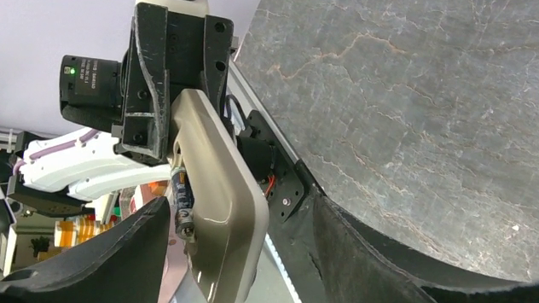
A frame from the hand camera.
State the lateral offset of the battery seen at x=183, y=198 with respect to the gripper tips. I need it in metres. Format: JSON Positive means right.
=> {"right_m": -0.024}
